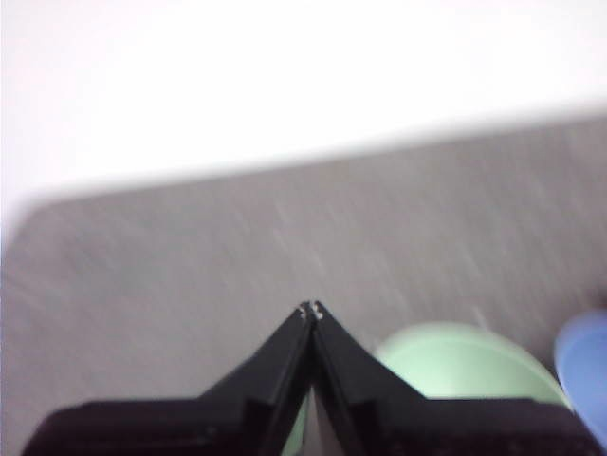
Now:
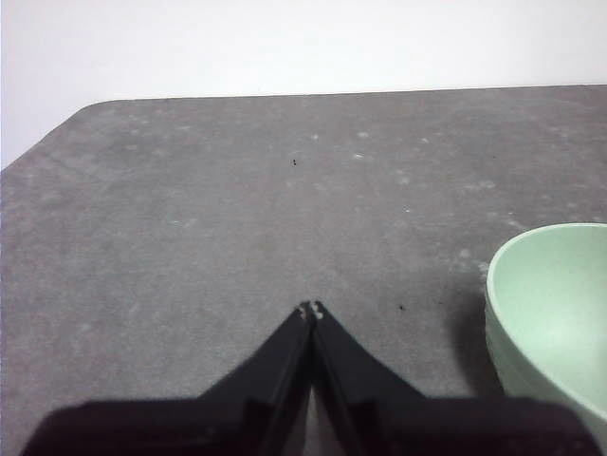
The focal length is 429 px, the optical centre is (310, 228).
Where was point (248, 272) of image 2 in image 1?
[197, 372]
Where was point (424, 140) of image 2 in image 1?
[330, 206]
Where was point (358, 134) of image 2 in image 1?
[275, 206]
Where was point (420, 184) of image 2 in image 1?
[328, 258]
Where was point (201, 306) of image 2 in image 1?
hidden
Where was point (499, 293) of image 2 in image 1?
hidden
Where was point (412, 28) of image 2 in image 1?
[310, 97]
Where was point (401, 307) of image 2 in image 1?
hidden
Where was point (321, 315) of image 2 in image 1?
on the gripper
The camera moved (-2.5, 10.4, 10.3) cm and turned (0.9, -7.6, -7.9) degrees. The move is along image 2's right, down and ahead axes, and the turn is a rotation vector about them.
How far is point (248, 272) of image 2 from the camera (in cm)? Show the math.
Same point in image 1: (197, 372)
Lens distortion: small
With the camera's turn undone = (197, 372) rotated by (-0.9, 7.6, 7.9) degrees = (237, 363)
Parallax in y = 363 - 272 = 91 px
Pixels from centre = 363 - 228 = 135 px
Depth = (focal length × move down - pixels from centre × move ahead) / parallax = (429 × 10.4 - 135 × 10.3) / 91 = (4461.6 - 1390.5) / 91 = 3071.1 / 91 = 33.7 cm
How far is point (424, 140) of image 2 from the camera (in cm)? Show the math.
Same point in image 1: (330, 206)
Lens distortion: small
With the camera's turn undone = (330, 206) rotated by (-0.9, 7.6, 7.9) degrees = (390, 219)
Parallax in y = 219 - 140 = 79 px
Pixels from centre = 219 - 228 = -9 px
Depth = (focal length × move down - pixels from centre × move ahead) / parallax = (429 × 10.4 - (-9) × 10.3) / 79 = (4461.6 - (-92.7)) / 79 = 4554.3 / 79 = 57.6 cm
